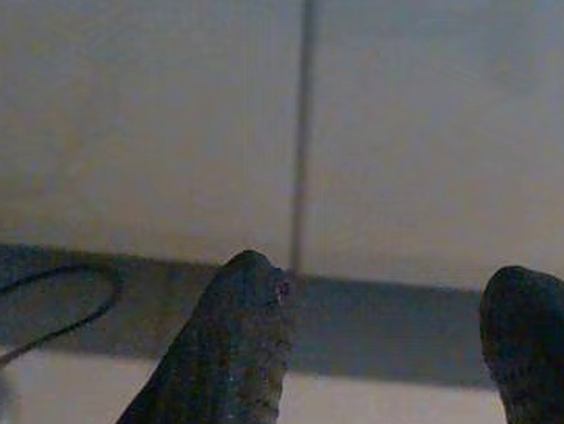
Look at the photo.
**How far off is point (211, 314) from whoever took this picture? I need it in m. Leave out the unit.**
0.080

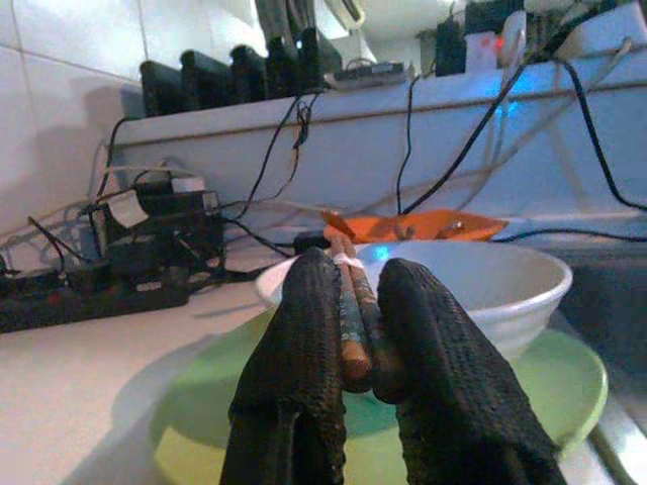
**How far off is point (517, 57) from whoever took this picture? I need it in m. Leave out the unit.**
0.507

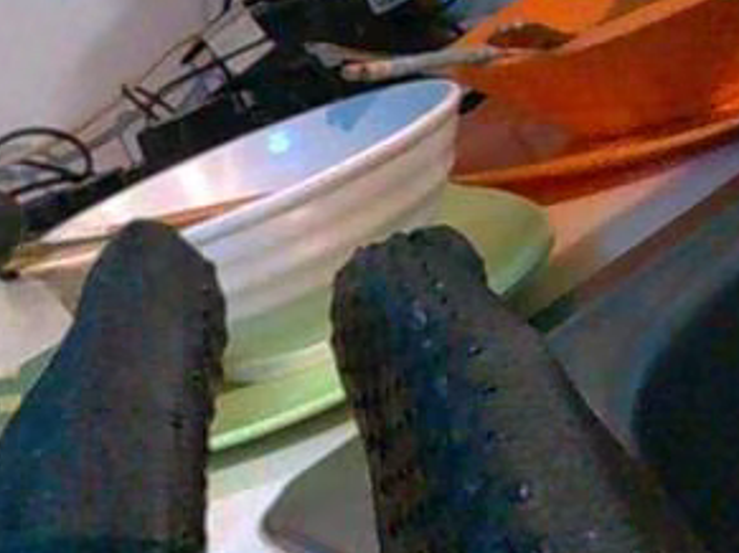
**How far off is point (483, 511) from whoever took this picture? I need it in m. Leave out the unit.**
0.067

